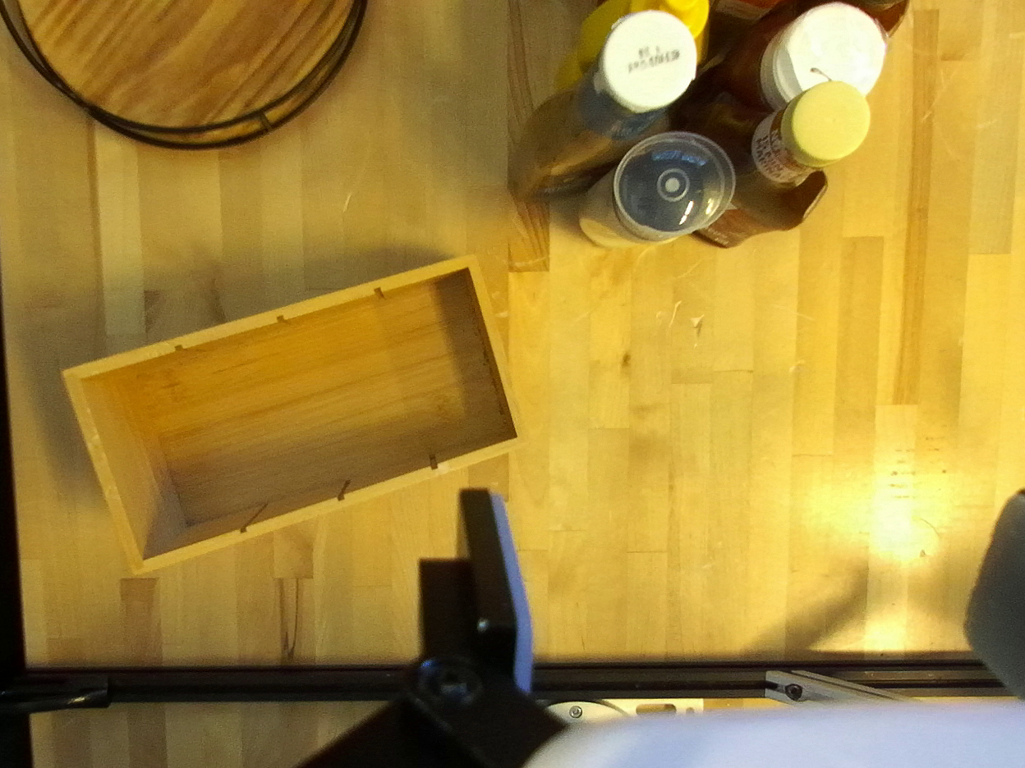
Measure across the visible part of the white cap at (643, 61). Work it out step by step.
Real span ≈ 4.2 cm
Opposite edges: (599, 61), (696, 61)
Apparent span = 696 - 599 = 97 px
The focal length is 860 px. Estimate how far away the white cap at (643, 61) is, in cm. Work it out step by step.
Distance from the camera = focal length * real span / apparent span = 860 * 4.2 / 97 = 37.2 cm
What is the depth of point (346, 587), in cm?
62.5
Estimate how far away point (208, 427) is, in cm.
60.4
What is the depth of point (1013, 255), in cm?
58.3
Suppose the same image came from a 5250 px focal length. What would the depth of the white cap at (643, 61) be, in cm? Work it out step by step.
Distance from the camera = focal length * real span / apparent span = 5250 * 4.2 / 97 = 227.3 cm
